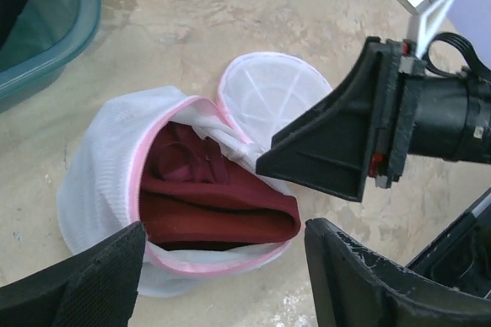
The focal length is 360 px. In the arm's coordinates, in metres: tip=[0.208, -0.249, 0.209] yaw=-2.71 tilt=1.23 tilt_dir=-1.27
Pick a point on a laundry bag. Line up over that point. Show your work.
Laundry bag: at (161, 172)
Going straight down, the gripper lands at: (186, 254)
Offset right in the image ≈ -0.016 m
Offset up in the image ≈ 0.063 m
Image right, in the arm's axes = (cos(yaw), sin(yaw)) = (cos(-2.71), sin(-2.71)) = (-0.908, -0.418)
Image up, in the arm's axes = (-sin(yaw), cos(yaw)) = (0.418, -0.908)
Move = offset right · image right + offset up · image up = -0.016 · (-0.908, -0.418) + 0.063 · (0.418, -0.908) = (0.041, -0.051) m
Goal = tip + move = (0.208, -0.249) + (0.041, -0.051) = (0.249, -0.300) m
Length of the move = √(0.041² + (-0.051)²) = 0.065 m
Lined up to begin with (within 0.02 m)? 0.065 ≥ 0.02, so no
